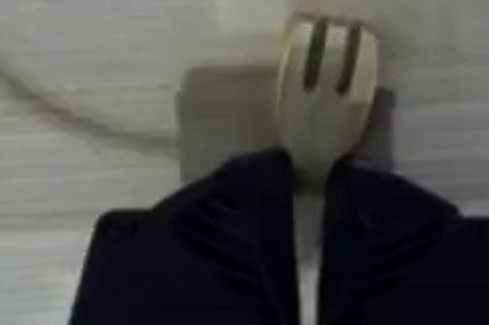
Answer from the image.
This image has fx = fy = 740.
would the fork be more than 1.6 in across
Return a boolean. false
